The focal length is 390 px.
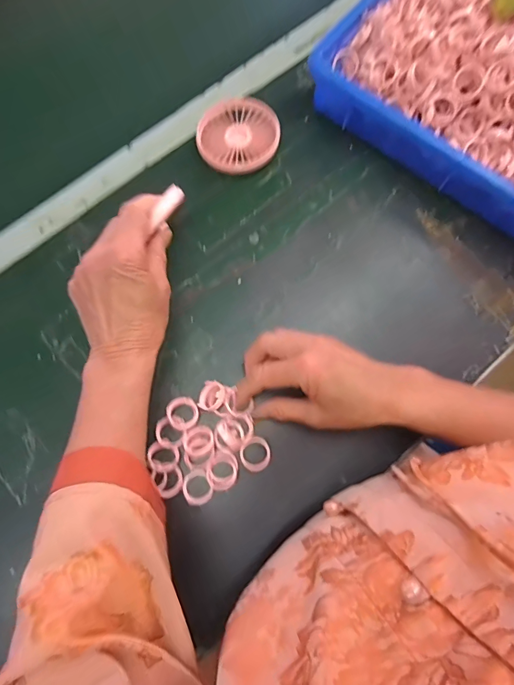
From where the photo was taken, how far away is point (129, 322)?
29.6 centimetres

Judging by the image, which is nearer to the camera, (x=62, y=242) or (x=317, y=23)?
(x=62, y=242)

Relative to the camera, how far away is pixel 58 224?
1.368 feet

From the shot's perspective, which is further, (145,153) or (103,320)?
(145,153)

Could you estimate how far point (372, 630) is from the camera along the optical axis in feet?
0.599

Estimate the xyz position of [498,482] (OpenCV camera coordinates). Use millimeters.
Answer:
(144, 84, 236)

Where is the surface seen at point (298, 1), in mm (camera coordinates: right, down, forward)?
(151, -1225, 1413)

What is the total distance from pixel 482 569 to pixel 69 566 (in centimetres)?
22.2

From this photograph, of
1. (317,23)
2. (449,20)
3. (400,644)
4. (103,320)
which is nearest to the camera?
(400,644)

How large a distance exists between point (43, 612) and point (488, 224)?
0.490m

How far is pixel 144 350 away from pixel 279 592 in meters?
0.186

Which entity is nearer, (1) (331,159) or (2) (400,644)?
(2) (400,644)

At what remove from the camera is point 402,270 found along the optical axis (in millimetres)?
407

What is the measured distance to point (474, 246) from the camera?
412mm

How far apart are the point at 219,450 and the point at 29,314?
0.227 meters

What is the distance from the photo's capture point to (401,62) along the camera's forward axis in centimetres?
39.1

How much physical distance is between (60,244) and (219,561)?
0.343 metres

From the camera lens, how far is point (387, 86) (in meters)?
0.398

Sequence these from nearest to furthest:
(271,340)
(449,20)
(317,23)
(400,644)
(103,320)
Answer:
1. (400,644)
2. (103,320)
3. (271,340)
4. (449,20)
5. (317,23)

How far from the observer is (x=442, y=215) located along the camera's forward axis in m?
0.419

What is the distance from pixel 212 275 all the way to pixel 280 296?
72mm

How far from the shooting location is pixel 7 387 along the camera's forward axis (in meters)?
0.365

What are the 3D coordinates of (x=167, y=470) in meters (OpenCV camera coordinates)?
(-0.080, 0.114, 0.350)
